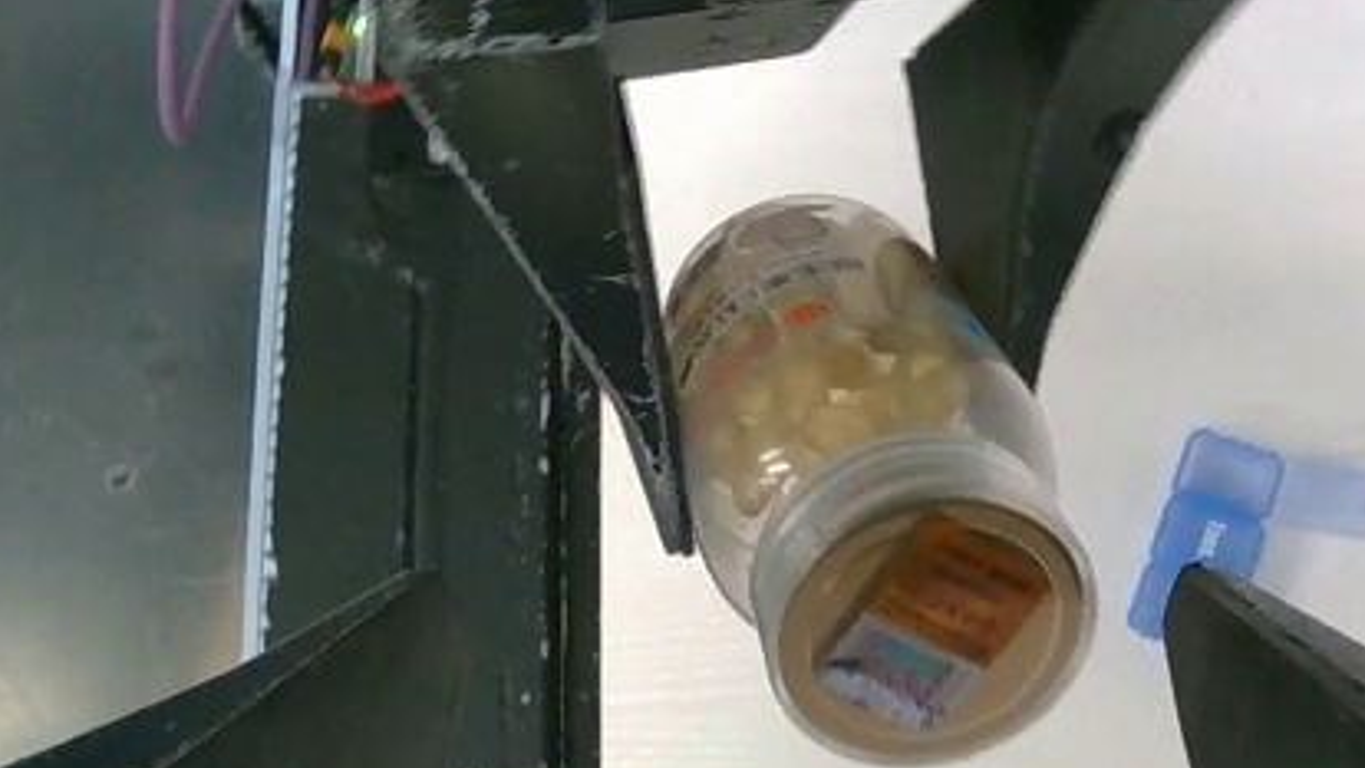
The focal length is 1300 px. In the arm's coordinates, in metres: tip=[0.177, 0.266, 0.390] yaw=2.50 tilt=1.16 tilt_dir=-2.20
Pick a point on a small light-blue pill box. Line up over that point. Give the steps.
Small light-blue pill box: at (1228, 515)
Going straight down, the gripper lands at: (815, 595)
Error right in the picture ~ 0.146 m
Error up in the picture ~ 0.084 m
Picture right, in the arm's axes = (cos(yaw), sin(yaw)) = (cos(2.50), sin(2.50)) = (-0.801, 0.598)
Picture up, in the arm's axes = (-sin(yaw), cos(yaw)) = (-0.598, -0.801)
Move = error right * picture right + error up * picture up = 0.146 * (-0.801, 0.598) + 0.084 * (-0.598, -0.801) = (-0.167, 0.020) m
Target = tip + move = (0.177, 0.266) + (-0.167, 0.020) = (0.010, 0.286) m
Distance to move = sqrt((-0.167)**2 + 0.020**2) = 0.168 m
Lined up already (within 0.02 m)? 0.168 >= 0.02, so no
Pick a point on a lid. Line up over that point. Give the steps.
Lid: at (928, 624)
Going straight down, the gripper lands at: (815, 595)
Error right in the picture ~ 0.014 m
Error up in the picture ~ -0.003 m
Picture right, in the arm's axes = (cos(yaw), sin(yaw)) = (cos(2.50), sin(2.50)) = (-0.801, 0.598)
Picture up, in the arm's axes = (-sin(yaw), cos(yaw)) = (-0.598, -0.801)
Move = error right * picture right + error up * picture up = 0.014 * (-0.801, 0.598) + (-0.003) * (-0.598, -0.801) = (-0.009, 0.011) m
Target = tip + move = (0.177, 0.266) + (-0.009, 0.011) = (0.168, 0.277) m
Distance to move = sqrt((-0.009)**2 + 0.011**2) = 0.014 m
Lined up already (within 0.02 m)? 0.014 < 0.02, so yes
